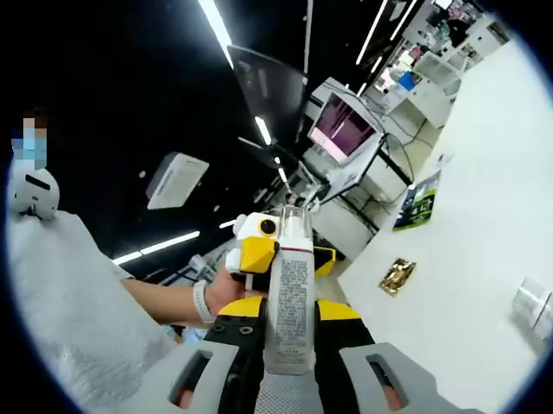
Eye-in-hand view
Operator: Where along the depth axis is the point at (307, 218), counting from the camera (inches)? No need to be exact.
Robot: 6 in or so.
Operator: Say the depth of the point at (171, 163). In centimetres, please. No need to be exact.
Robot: Close to 200 cm.
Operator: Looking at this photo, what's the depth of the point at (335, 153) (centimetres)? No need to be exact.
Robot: 81 cm.
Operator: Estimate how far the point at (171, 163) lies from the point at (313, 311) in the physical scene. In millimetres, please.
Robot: I'd say 2576 mm.
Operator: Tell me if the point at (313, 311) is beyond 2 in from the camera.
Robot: Yep.
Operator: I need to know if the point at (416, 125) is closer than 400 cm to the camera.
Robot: Yep.
